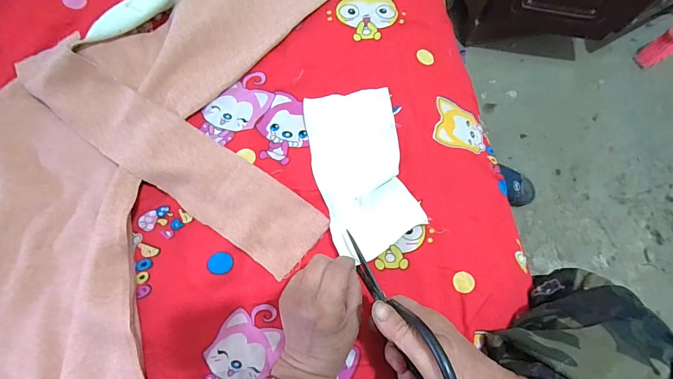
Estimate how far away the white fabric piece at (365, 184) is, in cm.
38.4
